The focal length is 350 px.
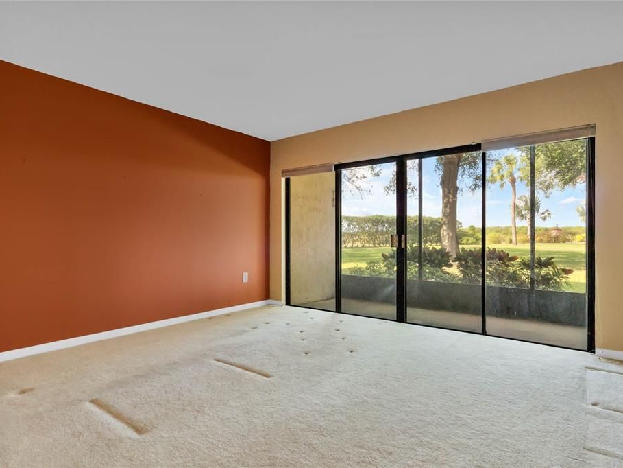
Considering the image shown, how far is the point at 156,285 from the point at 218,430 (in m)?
2.41

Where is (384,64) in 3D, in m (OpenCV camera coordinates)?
(0.60, -1.39, 2.87)

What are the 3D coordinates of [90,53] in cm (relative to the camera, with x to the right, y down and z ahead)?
(-169, -138, 277)

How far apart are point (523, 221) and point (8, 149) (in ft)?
14.8

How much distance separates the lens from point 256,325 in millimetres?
3906

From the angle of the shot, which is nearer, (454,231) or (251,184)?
(454,231)

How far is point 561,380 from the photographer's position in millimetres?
2353

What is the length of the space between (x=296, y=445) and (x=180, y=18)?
259cm

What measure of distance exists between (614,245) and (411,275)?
1825 millimetres

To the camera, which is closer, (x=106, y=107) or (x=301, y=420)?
(x=301, y=420)

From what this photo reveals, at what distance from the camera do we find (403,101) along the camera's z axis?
3652 mm

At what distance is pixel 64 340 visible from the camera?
3204 millimetres

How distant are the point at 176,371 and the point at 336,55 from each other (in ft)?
8.75

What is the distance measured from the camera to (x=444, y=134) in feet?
11.9

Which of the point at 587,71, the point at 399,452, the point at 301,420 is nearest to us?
the point at 399,452

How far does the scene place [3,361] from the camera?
9.38ft

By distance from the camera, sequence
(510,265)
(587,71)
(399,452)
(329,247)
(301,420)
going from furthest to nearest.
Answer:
(329,247) > (510,265) > (587,71) > (301,420) > (399,452)

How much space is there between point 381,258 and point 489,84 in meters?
2.12

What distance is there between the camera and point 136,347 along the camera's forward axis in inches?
125

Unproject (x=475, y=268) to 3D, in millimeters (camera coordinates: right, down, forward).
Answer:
(1691, 355, 3563)

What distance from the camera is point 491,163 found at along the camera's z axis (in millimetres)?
3457

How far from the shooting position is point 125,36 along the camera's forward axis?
2.52 metres
